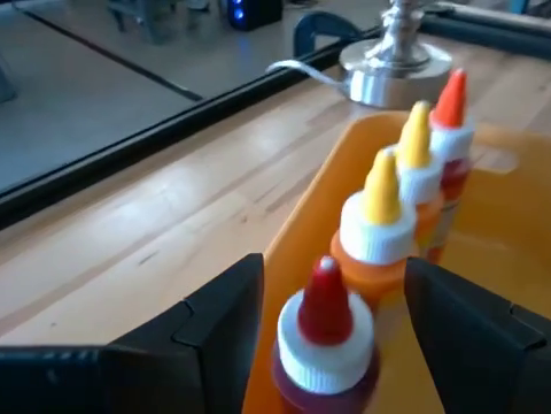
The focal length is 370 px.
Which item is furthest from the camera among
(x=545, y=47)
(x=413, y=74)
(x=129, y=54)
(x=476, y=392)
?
(x=129, y=54)

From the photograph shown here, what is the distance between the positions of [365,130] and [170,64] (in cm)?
311.5

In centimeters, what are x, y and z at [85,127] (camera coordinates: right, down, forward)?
(-113.1, -47.9, 232.9)

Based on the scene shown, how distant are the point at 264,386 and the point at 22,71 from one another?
3690 millimetres

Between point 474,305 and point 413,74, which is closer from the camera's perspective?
point 474,305

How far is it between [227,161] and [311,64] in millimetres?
201

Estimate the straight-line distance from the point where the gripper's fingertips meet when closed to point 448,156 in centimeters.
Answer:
10.2

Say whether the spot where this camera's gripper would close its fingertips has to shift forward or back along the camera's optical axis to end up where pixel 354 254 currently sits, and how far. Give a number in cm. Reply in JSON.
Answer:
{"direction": "forward", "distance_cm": 3.1}

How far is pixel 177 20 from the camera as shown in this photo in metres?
3.95

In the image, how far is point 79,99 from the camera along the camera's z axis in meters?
2.63

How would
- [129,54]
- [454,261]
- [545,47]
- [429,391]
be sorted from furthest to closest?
[129,54]
[545,47]
[454,261]
[429,391]

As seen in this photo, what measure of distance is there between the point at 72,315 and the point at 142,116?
7.698ft

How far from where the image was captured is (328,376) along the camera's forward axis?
0.09 meters

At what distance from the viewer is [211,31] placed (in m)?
3.61

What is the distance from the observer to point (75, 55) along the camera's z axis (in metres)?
3.29

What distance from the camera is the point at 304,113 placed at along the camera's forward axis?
1.311ft

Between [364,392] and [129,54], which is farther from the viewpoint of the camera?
[129,54]

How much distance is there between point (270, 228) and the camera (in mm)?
272

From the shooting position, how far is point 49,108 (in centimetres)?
254.8

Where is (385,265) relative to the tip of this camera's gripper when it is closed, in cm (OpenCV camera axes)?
(2.1, 0.2, 2.8)

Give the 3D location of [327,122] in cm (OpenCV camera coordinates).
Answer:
(5.5, -8.7, 38.2)

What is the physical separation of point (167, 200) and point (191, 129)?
0.339 ft

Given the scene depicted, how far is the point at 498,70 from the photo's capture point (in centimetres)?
45.1

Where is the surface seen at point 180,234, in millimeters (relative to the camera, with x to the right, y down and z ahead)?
(-67, 20, 276)

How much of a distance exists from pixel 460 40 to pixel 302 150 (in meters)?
0.37

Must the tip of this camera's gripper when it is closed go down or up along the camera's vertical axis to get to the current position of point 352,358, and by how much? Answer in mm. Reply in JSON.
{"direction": "down", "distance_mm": 20}

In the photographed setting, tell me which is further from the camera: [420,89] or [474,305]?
[420,89]
